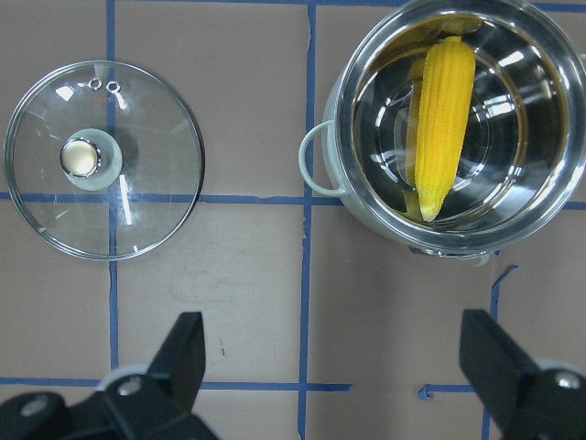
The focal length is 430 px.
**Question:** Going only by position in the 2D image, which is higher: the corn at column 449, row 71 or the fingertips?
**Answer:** the corn at column 449, row 71

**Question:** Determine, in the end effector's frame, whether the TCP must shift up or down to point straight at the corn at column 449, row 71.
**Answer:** up

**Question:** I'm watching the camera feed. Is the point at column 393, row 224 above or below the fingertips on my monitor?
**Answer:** above

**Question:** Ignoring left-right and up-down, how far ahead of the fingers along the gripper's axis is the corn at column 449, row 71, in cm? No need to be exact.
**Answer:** 30 cm

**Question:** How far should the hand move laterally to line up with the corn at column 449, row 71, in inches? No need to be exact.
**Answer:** right: 5 in

